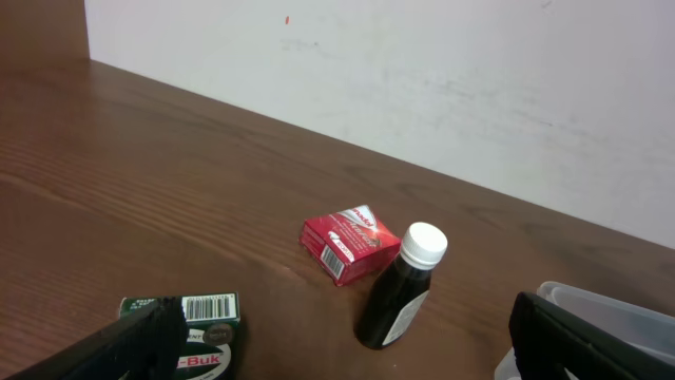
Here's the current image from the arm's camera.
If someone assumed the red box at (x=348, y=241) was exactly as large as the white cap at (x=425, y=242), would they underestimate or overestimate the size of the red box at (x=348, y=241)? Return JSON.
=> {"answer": "underestimate"}
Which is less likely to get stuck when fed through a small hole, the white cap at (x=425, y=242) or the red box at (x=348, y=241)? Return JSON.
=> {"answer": "the white cap"}
